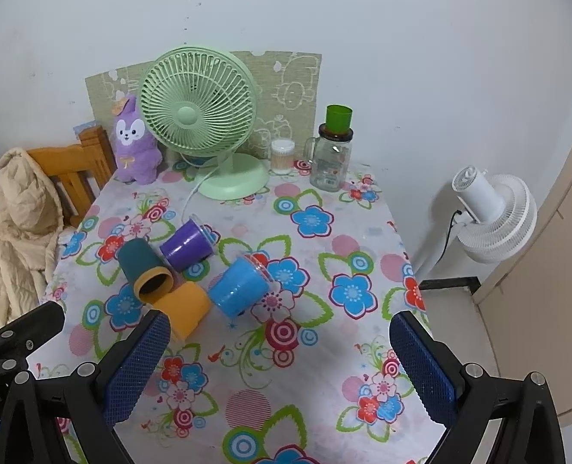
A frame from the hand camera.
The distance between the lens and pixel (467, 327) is 110.1 centimeters.
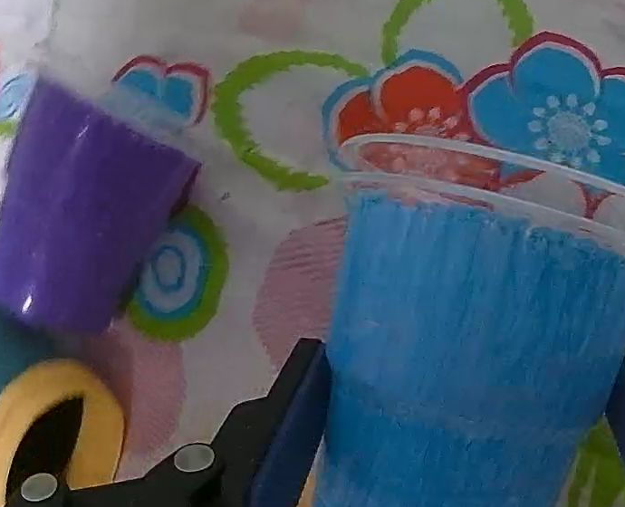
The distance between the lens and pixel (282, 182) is 20.0 centimeters.
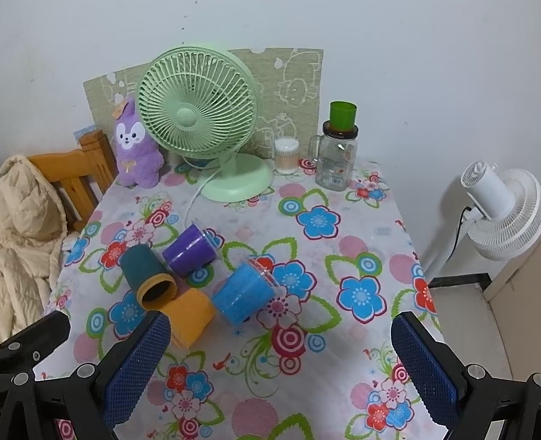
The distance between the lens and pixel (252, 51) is 50.1 centimeters.
